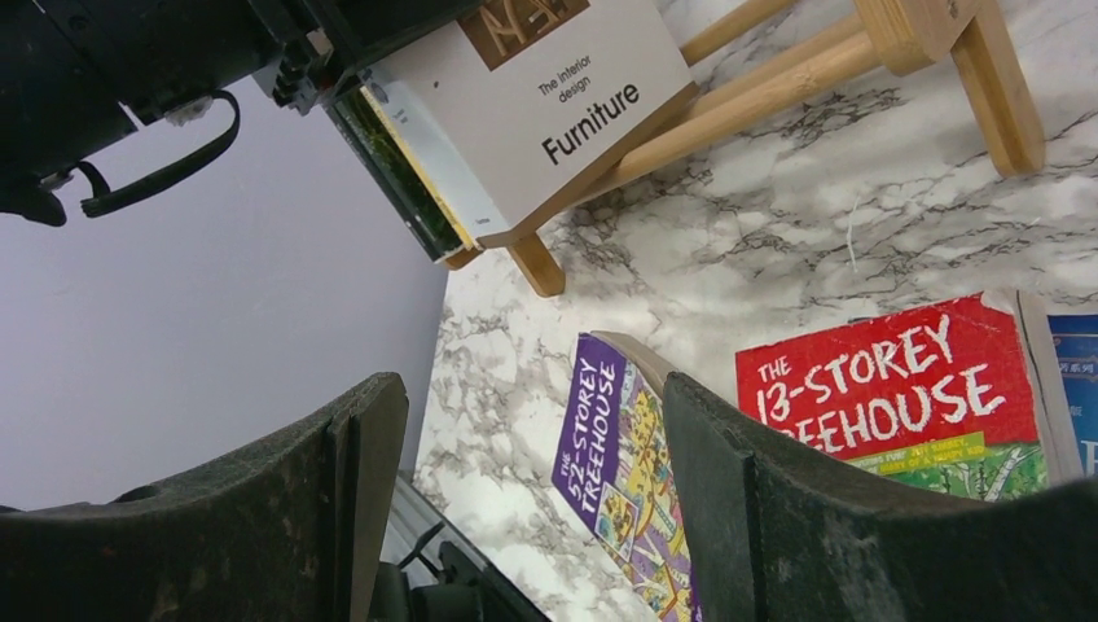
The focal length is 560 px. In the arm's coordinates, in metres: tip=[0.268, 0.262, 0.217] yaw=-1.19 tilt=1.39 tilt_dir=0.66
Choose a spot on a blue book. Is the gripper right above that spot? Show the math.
Blue book: at (1072, 327)
Where the gripper would land: (854, 434)
Error right in the image ≈ 0.076 m
Error up in the image ≈ 0.028 m
Image right, in the arm's axes = (cos(yaw), sin(yaw)) = (cos(-1.19), sin(-1.19)) = (0.372, -0.928)
Image up, in the arm's axes = (-sin(yaw), cos(yaw)) = (0.928, 0.372)
Move = error right · image right + error up · image up = 0.076 · (0.372, -0.928) + 0.028 · (0.928, 0.372) = (0.054, -0.060) m
New position = tip + move = (0.268, 0.262) + (0.054, -0.060) = (0.322, 0.202) m
Length of the move = √(0.054² + (-0.060)²) = 0.081 m
Lined up (within 0.02 m)? 0.081 ≥ 0.02, so no
